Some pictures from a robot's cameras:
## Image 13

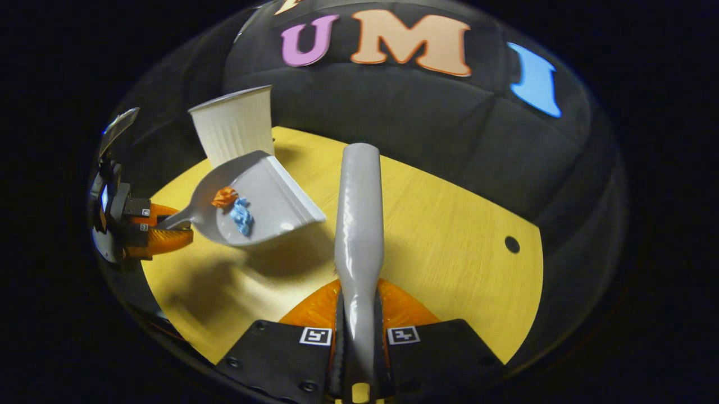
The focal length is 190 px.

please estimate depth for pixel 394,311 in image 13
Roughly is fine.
Somewhere near 3 inches.
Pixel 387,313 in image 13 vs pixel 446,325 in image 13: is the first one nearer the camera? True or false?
false
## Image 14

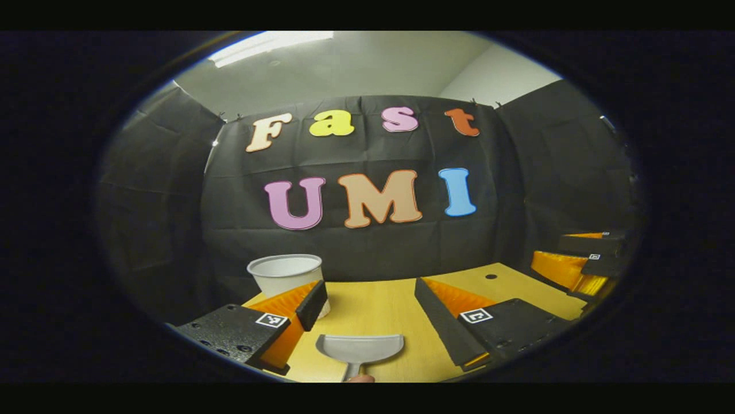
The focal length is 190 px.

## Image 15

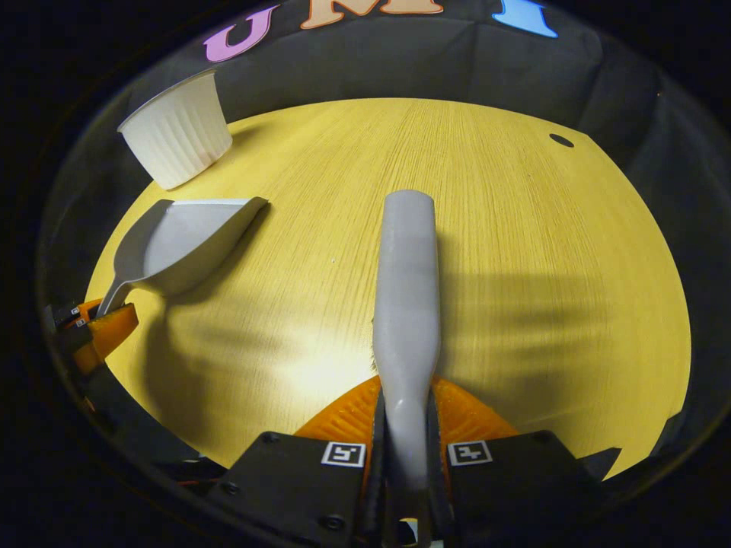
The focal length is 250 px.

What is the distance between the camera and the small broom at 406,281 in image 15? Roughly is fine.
It's about 4 inches away.
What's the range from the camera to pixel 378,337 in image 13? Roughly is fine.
Pixel 378,337 in image 13 sits about 3 inches away.
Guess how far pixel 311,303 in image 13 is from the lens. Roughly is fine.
It's about 4 inches away.
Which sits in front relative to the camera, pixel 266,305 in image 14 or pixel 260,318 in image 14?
Pixel 260,318 in image 14.
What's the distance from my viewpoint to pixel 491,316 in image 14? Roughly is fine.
The depth is 2 inches.
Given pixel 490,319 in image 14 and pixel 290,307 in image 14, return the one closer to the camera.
Pixel 490,319 in image 14, it seems.
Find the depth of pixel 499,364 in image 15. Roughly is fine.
Its depth is about 5 inches.
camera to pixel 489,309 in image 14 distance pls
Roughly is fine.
It's 2 inches away.
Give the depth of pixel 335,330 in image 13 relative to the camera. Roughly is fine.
The camera is 3 inches from pixel 335,330 in image 13.
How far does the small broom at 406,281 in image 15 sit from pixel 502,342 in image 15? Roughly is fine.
I'd say 3 inches.
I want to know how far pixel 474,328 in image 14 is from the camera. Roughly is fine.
Pixel 474,328 in image 14 sits about 2 inches away.
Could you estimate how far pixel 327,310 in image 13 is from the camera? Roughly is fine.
I'd estimate 4 inches.
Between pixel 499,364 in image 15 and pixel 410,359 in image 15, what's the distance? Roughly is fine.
Estimated: 3 inches.
